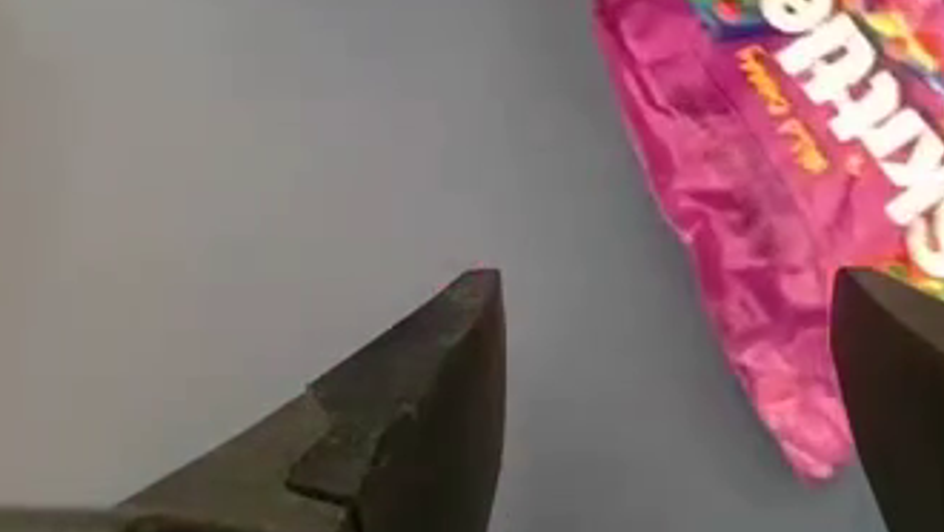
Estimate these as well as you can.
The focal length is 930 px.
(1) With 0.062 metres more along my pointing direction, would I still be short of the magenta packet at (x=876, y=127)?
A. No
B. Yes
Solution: A.
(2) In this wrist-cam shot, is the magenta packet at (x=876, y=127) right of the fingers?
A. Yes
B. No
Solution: A.
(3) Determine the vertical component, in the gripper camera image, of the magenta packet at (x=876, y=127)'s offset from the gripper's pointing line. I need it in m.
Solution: Up 0.015 metres
